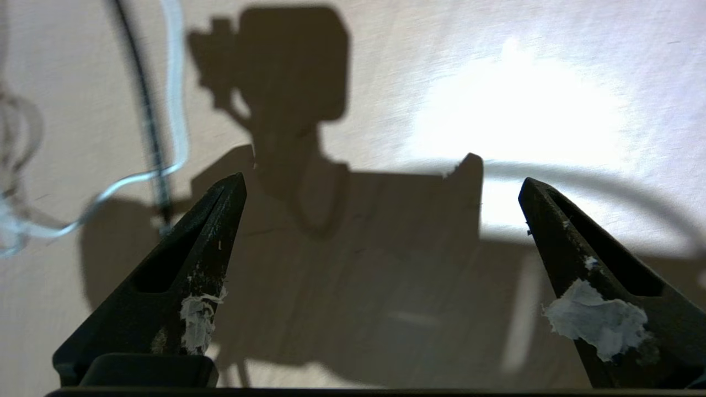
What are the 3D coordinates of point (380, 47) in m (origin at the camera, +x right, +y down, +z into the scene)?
(0.012, -0.075, 0.171)

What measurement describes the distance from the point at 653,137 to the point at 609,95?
3.1cm

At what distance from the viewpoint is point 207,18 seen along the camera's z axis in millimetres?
184

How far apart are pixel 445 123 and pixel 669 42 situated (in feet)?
0.34

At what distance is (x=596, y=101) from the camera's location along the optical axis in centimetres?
16.1

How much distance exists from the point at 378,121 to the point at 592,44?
0.10 meters

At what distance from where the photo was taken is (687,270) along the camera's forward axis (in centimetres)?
17.8

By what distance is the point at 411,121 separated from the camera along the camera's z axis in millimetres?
176

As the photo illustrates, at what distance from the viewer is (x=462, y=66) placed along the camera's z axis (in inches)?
6.53

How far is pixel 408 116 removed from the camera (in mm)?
175

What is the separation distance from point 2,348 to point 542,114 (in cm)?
36.2

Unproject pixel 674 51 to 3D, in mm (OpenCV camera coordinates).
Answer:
(145, -69, 161)

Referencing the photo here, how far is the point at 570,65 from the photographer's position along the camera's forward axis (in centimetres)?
16.0

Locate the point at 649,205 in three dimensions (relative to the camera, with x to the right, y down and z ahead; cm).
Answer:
(14.6, 0.1, 17.5)

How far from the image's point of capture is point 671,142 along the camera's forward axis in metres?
0.17

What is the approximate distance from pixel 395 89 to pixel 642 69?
0.11 metres

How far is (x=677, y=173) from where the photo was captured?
0.17 metres
